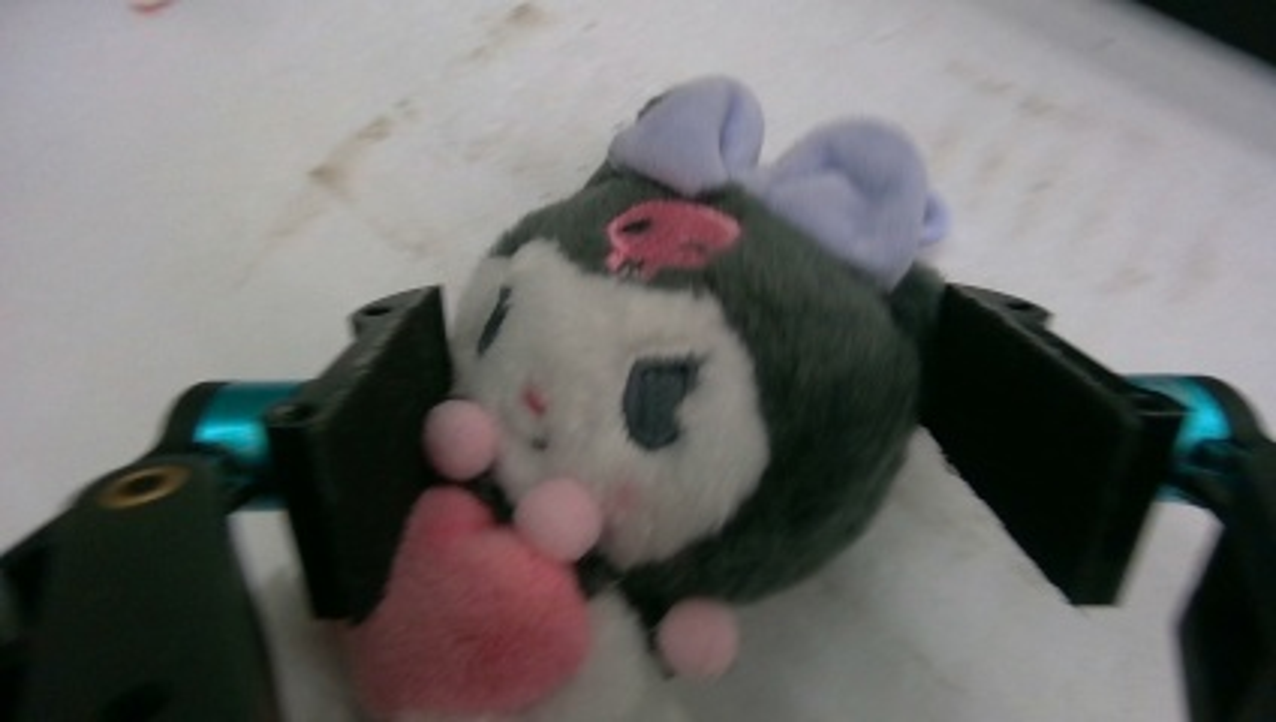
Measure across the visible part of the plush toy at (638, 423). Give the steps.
Physical size ≈ 5.8 cm
Endpoints: (455, 364), (878, 502)
Size in pixels = √((878 − 455)² + (502 − 364)²) = 445 px
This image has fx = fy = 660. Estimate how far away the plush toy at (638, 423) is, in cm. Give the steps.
Depth = focal length × physical size / size in pixels = 660 × 5.8 / 445 = 8.6 cm
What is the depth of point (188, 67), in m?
0.178
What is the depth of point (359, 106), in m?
0.167
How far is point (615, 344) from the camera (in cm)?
8.9
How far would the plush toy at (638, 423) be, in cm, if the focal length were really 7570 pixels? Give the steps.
Depth = focal length × physical size / size in pixels = 7570 × 5.8 / 445 = 98.7 cm
